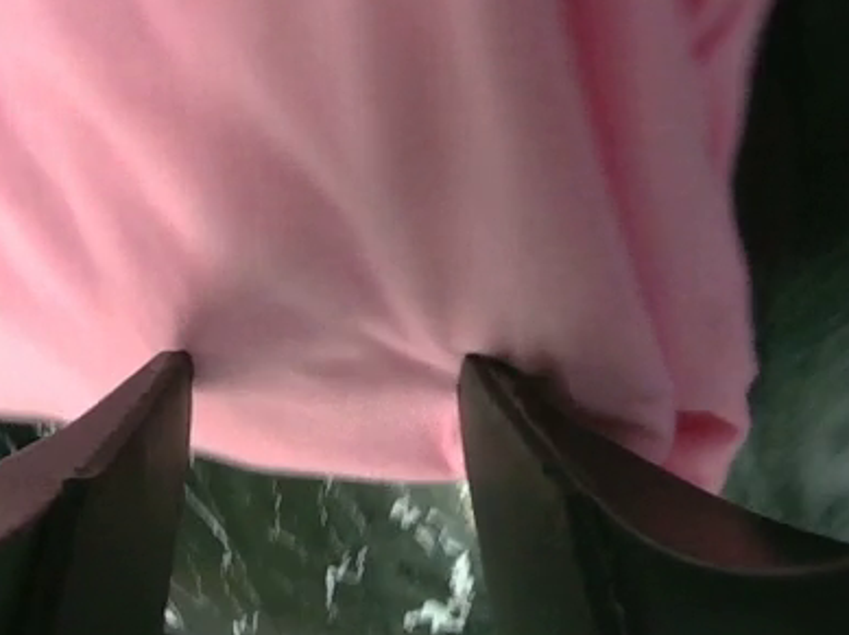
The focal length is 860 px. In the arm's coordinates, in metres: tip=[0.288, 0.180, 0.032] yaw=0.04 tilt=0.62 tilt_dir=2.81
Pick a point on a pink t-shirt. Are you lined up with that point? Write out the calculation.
Pink t-shirt: pixel (241, 57)
Spot straight below the gripper: (331, 366)
Offset right in the image ≈ -0.014 m
Offset up in the image ≈ 0.056 m
Image right, in the arm's axes = (cos(yaw), sin(yaw)) = (cos(0.04), sin(0.04)) = (0.999, 0.040)
Image up, in the arm's axes = (-sin(yaw), cos(yaw)) = (-0.040, 0.999)
Move = offset right * image right + offset up * image up = -0.014 * (0.999, 0.040) + 0.056 * (-0.040, 0.999) = (-0.016, 0.055) m
Target = tip + move = (0.288, 0.180) + (-0.016, 0.055) = (0.272, 0.235) m
Distance to move = sqrt((-0.016)^2 + 0.055^2) = 0.057 m
Lined up (within 0.02 m)? 0.057 >= 0.02, so no
